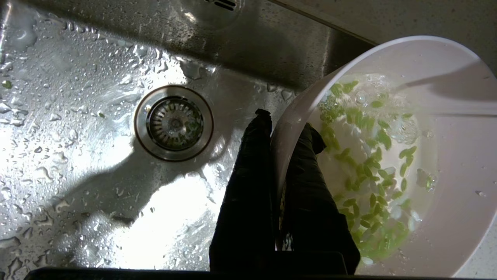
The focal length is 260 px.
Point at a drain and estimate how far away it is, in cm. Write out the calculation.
Location: (173, 117)
Opposite edges: (134, 123), (212, 123)
Span in pixels = 212 - 134 = 78 px
Physical span ≈ 12.2 cm
Distance from the camera = focal length * physical span / span in pixels = 260 * 12.2 / 78 = 40.7 cm
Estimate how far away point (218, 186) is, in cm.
43.6
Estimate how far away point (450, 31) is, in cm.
25.8
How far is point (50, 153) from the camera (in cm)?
36.6
